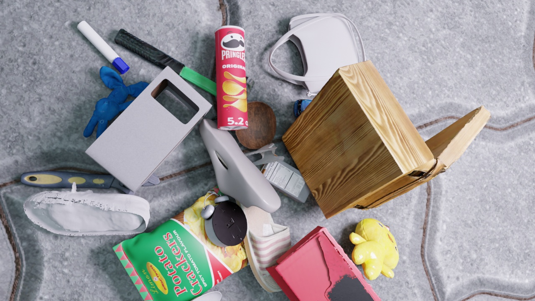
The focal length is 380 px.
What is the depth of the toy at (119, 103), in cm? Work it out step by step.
Edges: (112, 69), (85, 137)
Real size across the view ≈ 15.6 cm
Apparent size = √((112 − 85)² + (137 − 69)²) = 73 px
Depth = focal length × real size / apparent size = 380 × 15.6 / 73 = 81.2 cm
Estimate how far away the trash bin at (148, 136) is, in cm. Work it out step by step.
Edges: (190, 85), (109, 173)
Real size across the view ≈ 24.6 cm
Apparent size = √((190 − 109)² + (173 − 85)²) = 120 px
Depth = focal length × real size / apparent size = 380 × 24.6 / 120 = 77.9 cm
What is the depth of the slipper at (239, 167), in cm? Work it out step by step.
Edges: (202, 119), (275, 211)
Real size across the view ≈ 25.7 cm
Apparent size = √((275 − 202)² + (211 − 119)²) = 117 px
Depth = focal length × real size / apparent size = 380 × 25.7 / 117 = 83.5 cm
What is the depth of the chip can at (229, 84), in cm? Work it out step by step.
Edges: (230, 26), (232, 129)
Real size across the view ≈ 23.2 cm
Apparent size = √((232 − 230)² + (129 − 26)²) = 103 px
Depth = focal length × real size / apparent size = 380 × 23.2 / 103 = 85.6 cm
